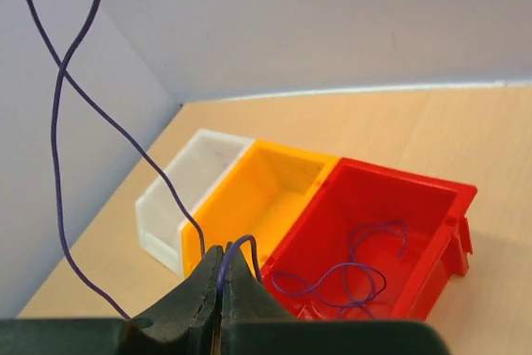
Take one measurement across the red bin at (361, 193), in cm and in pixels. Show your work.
Actual size ≈ 14.9 cm
Edges: (289, 231), (467, 269)
Size in pixels = √((467 - 289)² + (269 - 231)²) = 182 px
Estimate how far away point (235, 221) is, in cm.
43.6
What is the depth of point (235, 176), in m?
0.428
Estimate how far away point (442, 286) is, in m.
0.307
